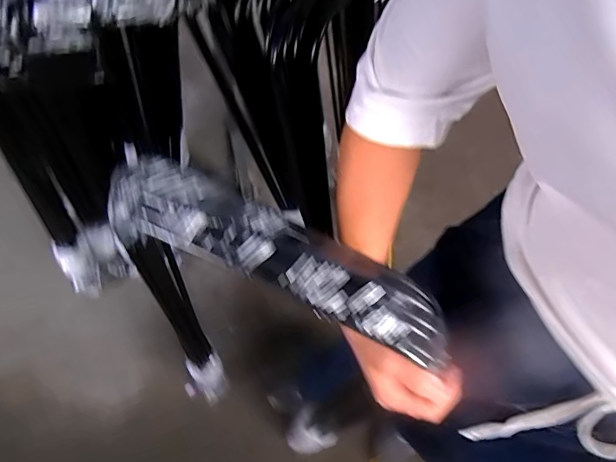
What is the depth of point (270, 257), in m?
0.365
